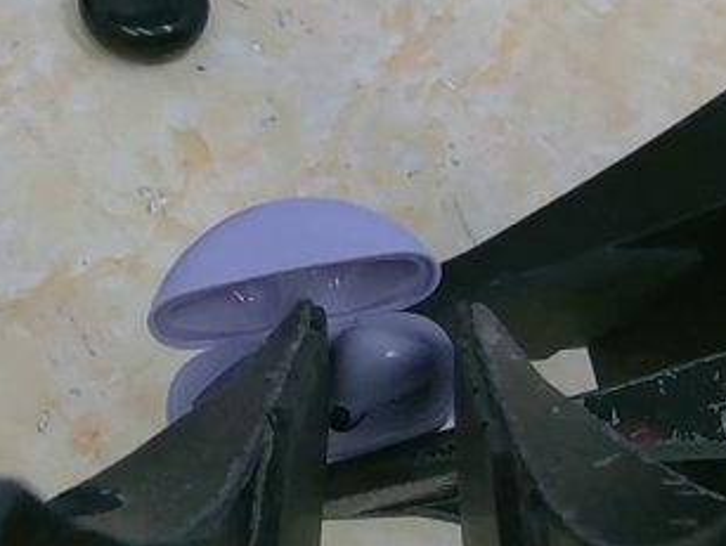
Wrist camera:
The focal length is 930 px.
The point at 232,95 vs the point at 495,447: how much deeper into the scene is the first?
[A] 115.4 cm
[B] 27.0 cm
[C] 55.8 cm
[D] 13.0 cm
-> B
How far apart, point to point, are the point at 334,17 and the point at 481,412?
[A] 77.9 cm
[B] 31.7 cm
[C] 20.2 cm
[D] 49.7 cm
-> B
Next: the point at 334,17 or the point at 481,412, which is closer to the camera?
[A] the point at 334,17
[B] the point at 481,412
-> B
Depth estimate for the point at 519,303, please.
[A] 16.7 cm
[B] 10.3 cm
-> A
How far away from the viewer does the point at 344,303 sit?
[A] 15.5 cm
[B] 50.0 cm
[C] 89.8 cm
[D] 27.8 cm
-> A
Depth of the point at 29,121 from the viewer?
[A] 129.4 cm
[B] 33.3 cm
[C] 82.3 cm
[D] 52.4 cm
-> B
